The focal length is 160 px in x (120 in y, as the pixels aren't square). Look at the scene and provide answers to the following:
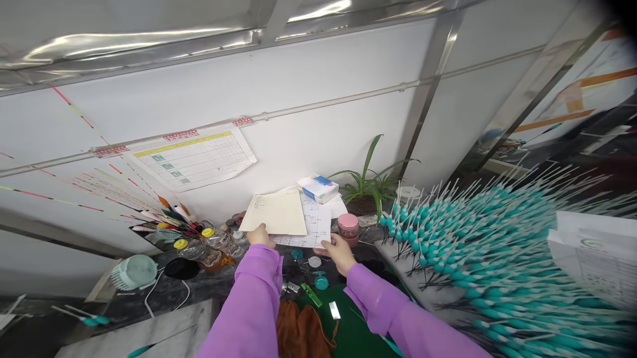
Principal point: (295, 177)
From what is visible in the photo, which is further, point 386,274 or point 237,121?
point 386,274

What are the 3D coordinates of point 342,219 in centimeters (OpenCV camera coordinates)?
(13.8, 16.2, 46.1)

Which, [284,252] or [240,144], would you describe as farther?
[284,252]

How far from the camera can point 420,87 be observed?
0.465m

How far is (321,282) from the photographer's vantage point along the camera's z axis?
47.0 centimetres

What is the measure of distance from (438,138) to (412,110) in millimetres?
266

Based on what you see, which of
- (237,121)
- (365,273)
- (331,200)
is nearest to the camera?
(365,273)

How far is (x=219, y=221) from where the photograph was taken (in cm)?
69.3

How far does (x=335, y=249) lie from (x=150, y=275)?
2.429 ft

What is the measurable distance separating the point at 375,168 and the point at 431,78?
1.397 ft

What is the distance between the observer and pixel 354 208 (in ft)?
2.152

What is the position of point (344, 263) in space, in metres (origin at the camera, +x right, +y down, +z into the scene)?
(0.106, 0.244, 0.340)

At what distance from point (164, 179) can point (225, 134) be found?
272 mm

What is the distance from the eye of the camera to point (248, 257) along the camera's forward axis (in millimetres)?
317

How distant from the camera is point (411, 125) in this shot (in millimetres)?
551

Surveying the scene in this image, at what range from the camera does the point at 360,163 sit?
0.648 metres

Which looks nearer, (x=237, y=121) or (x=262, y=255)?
(x=262, y=255)

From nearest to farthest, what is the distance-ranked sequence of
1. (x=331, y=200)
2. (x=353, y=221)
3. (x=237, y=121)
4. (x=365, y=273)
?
(x=365, y=273) < (x=237, y=121) < (x=353, y=221) < (x=331, y=200)

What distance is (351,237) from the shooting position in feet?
1.740

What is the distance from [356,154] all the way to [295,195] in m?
0.319

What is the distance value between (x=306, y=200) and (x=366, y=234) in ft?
0.955

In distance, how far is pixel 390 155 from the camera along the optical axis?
67.8 cm

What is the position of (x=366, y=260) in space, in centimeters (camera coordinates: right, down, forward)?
(22.2, 34.2, 49.5)
